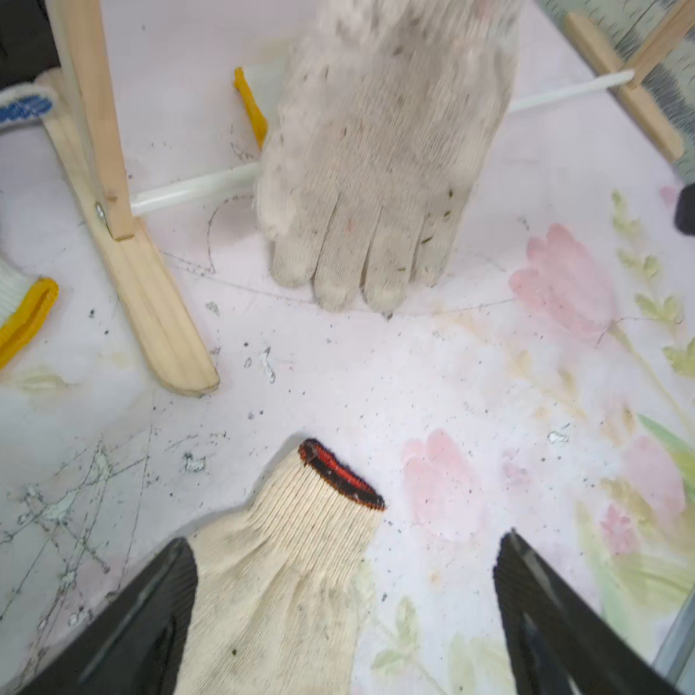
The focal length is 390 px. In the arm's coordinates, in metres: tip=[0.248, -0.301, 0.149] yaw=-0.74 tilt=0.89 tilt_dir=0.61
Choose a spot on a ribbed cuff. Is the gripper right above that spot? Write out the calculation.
Ribbed cuff: pixel (328, 498)
Spot straight below the gripper: (281, 532)
Offset right in the image ≈ 0.026 m
Offset up in the image ≈ 0.017 m
Image right, in the arm's axes = (cos(yaw), sin(yaw)) = (cos(-0.74), sin(-0.74)) = (0.738, -0.674)
Image up, in the arm's axes = (-sin(yaw), cos(yaw)) = (0.674, 0.738)
Move = offset right × image right + offset up × image up = 0.026 × (0.738, -0.674) + 0.017 × (0.674, 0.738) = (0.031, -0.005) m
New position = tip + move = (0.248, -0.301) + (0.031, -0.005) = (0.279, -0.306) m
Length of the move = √(0.031² + (-0.005)²) = 0.031 m
Lined up (within 0.02 m)? 0.031 ≥ 0.02, so no
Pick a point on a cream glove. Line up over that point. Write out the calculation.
Cream glove: pixel (279, 577)
Spot straight below the gripper: (281, 532)
Offset right in the image ≈ 0.000 m
Offset up in the image ≈ -0.021 m
Image right, in the arm's axes = (cos(yaw), sin(yaw)) = (cos(-0.74), sin(-0.74)) = (0.738, -0.674)
Image up, in the arm's axes = (-sin(yaw), cos(yaw)) = (0.674, 0.738)
Move = offset right × image right + offset up × image up = 0.000 × (0.738, -0.674) + (-0.021) × (0.674, 0.738) = (-0.014, -0.015) m
New position = tip + move = (0.248, -0.301) + (-0.014, -0.015) = (0.234, -0.316) m
Length of the move = √((-0.014)² + (-0.015)²) = 0.021 m
Lined up before the move (within 0.02 m)? 0.021 ≥ 0.02, so no
